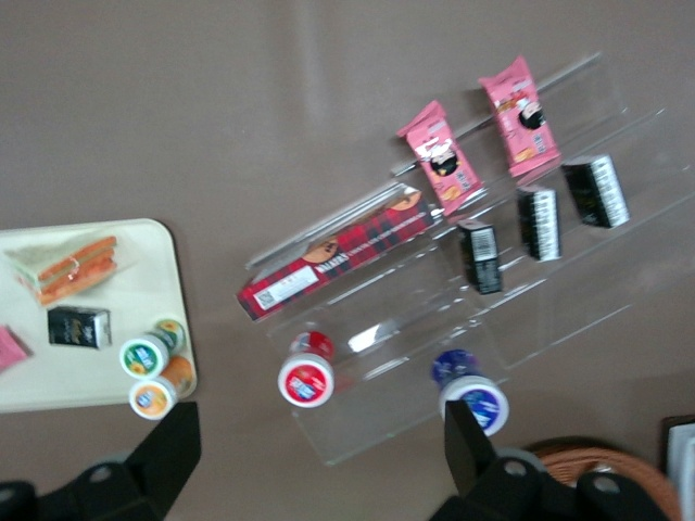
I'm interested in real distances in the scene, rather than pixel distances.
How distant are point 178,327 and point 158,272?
8.2cm

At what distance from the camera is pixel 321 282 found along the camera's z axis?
1.558ft

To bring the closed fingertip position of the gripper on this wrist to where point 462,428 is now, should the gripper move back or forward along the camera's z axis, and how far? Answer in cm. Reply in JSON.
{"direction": "back", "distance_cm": 3.9}

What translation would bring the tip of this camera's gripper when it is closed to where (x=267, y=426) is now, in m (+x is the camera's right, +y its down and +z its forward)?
(-0.118, 0.197, 0.476)

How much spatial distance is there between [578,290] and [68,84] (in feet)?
2.420

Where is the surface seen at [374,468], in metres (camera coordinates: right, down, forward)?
(0.034, 0.322, 0.645)

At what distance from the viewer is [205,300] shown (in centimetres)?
59.2

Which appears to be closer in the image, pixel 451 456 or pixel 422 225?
pixel 451 456

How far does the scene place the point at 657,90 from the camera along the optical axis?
532 mm

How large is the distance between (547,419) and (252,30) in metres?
0.684

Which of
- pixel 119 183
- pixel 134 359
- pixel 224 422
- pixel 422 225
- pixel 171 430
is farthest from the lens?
pixel 224 422

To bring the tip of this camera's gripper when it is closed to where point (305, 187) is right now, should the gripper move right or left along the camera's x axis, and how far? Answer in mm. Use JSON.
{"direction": "left", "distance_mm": 52}

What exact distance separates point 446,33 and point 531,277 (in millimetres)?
341

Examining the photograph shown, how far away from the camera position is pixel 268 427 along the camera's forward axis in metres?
0.631

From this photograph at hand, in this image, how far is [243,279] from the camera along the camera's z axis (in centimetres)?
58.5

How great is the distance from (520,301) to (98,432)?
66.2 centimetres

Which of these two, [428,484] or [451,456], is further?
[428,484]

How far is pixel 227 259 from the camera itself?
580 millimetres

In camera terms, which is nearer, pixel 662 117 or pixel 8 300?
pixel 662 117

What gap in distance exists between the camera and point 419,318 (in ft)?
1.950

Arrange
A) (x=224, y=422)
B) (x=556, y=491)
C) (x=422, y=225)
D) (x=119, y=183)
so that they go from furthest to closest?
(x=224, y=422)
(x=119, y=183)
(x=422, y=225)
(x=556, y=491)

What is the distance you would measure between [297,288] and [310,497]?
388mm

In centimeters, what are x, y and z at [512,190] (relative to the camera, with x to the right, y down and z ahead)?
(21.3, -9.4, 55.6)

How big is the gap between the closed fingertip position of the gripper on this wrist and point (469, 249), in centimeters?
32.1

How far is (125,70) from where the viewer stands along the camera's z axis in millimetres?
531

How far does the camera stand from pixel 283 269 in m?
0.470

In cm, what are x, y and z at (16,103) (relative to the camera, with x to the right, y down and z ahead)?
(-43.7, -20.5, 54.0)
